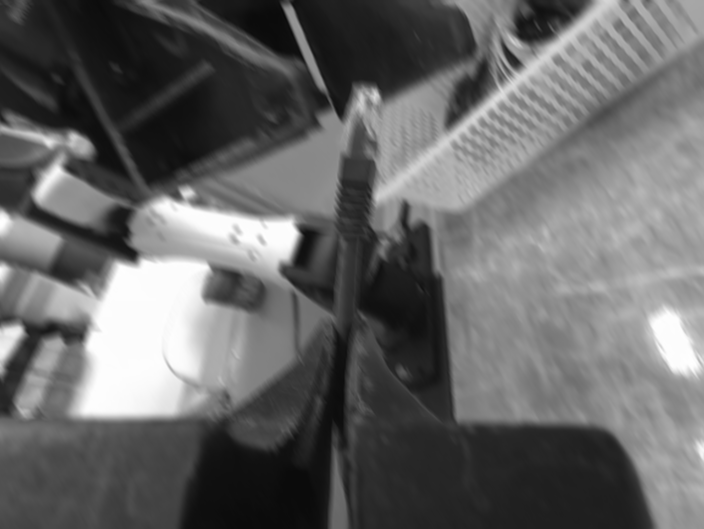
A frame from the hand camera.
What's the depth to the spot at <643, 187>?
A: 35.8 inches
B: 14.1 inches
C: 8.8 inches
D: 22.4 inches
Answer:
B
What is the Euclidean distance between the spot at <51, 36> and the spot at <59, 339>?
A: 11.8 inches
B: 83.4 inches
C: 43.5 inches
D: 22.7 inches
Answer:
B
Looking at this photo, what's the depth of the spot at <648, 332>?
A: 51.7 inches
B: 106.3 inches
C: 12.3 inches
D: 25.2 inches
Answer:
C
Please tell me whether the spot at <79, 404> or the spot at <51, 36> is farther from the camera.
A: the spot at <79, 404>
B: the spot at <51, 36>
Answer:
A
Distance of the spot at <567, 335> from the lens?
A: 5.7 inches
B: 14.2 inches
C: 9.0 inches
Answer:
B
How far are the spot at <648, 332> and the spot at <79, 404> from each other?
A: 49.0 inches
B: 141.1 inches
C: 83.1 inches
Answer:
C
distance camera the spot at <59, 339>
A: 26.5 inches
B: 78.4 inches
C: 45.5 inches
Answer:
B
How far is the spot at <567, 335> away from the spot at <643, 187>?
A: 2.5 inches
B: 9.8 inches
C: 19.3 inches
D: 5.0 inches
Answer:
D
